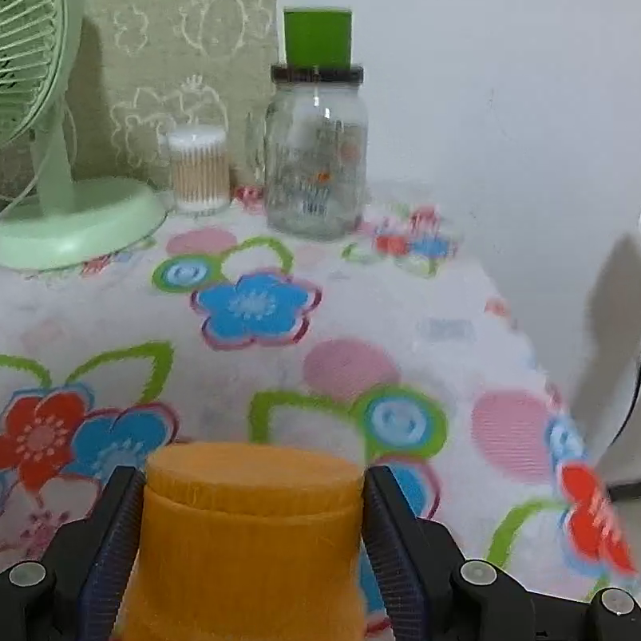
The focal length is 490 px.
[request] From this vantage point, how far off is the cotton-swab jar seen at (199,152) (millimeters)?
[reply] It's about 411 mm away.
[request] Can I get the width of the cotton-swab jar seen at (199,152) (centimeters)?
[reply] Around 5.4 cm across.
